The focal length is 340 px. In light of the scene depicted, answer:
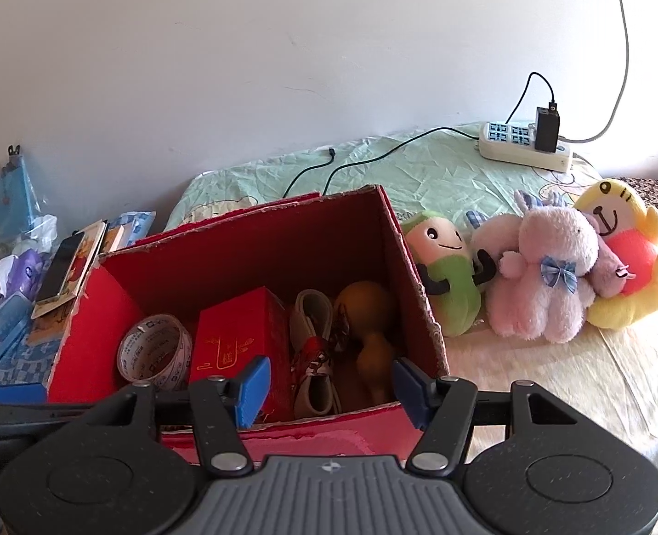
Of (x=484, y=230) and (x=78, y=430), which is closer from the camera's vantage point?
(x=78, y=430)

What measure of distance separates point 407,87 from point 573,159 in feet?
1.099

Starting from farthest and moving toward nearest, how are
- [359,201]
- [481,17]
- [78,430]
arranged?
[481,17], [359,201], [78,430]

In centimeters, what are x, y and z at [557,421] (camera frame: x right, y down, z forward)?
(5.7, 3.8, 6.5)

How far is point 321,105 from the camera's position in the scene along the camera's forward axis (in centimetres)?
59.1

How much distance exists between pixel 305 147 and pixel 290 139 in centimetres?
3.3

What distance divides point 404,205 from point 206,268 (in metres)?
0.283

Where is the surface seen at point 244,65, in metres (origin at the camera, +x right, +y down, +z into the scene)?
(-0.151, -0.362, 0.527)

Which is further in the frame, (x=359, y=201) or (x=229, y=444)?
(x=359, y=201)

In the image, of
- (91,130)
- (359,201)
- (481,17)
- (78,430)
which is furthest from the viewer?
(91,130)

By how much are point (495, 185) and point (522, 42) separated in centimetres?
33.2

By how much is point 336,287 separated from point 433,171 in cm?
28.4

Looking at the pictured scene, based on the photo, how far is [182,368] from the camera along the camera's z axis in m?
0.285

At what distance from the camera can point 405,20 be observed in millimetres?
473

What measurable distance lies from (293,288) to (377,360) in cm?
12.3

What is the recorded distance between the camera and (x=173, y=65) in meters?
0.510

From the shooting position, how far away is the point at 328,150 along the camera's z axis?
0.627 m

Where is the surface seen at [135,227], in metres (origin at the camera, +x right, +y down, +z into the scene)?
(-0.387, -0.083, 0.607)

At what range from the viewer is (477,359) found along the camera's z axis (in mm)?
290

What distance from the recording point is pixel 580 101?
544 mm

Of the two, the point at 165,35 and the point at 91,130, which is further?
the point at 91,130

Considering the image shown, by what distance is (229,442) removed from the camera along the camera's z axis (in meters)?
0.061

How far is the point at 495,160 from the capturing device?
51.4 centimetres
